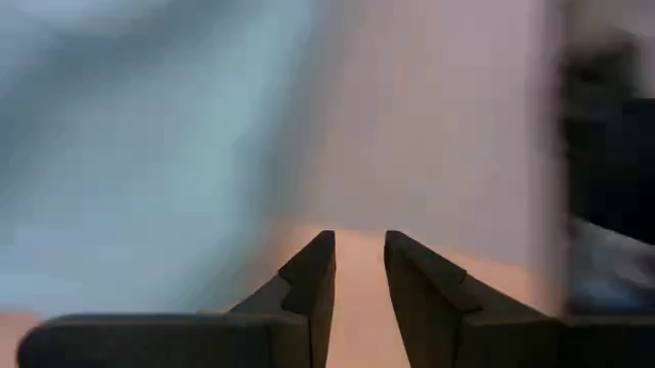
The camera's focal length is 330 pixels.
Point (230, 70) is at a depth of 0.196 meters.
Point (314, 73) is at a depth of 0.205 meters.
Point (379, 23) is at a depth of 0.224 meters.
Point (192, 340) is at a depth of 0.035 meters.
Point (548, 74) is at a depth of 0.236 meters.
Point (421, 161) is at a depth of 0.202 meters.
